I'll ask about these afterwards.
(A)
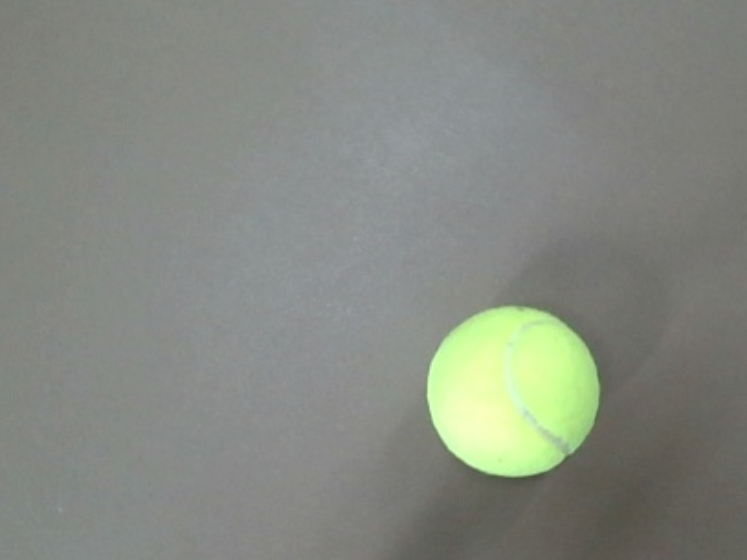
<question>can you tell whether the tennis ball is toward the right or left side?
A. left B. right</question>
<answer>B</answer>
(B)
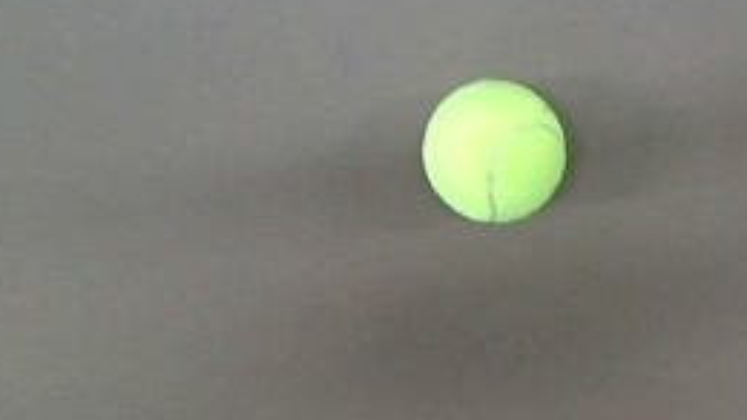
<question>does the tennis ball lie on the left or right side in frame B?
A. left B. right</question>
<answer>B</answer>
